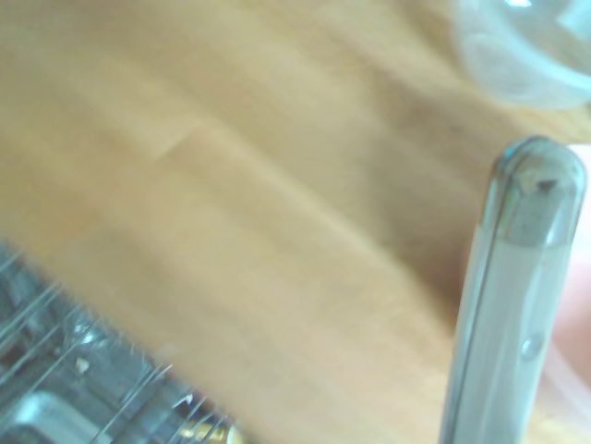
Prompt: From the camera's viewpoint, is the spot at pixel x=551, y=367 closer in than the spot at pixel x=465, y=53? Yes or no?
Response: yes

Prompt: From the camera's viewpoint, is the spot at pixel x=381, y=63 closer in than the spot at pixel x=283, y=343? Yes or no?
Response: no

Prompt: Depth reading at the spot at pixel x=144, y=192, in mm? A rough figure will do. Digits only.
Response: 397

